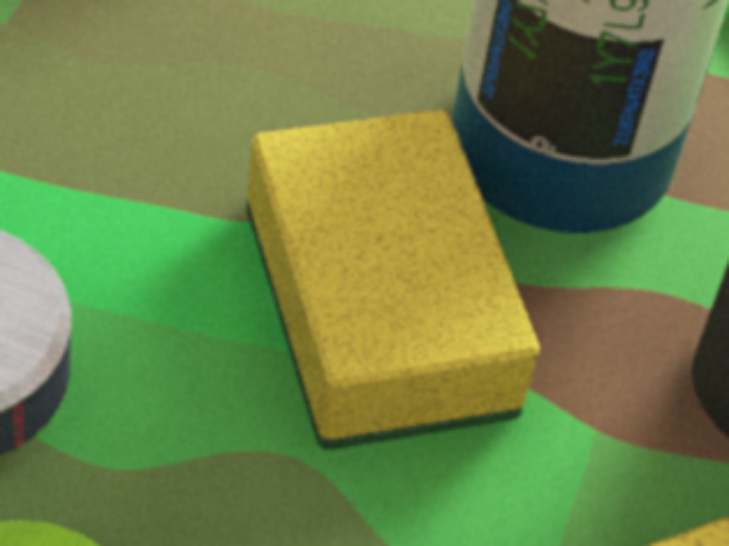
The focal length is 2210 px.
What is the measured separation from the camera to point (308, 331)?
0.744 meters

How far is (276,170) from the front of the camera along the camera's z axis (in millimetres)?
780

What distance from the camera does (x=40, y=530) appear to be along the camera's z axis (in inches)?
25.49

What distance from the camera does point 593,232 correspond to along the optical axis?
0.830 meters
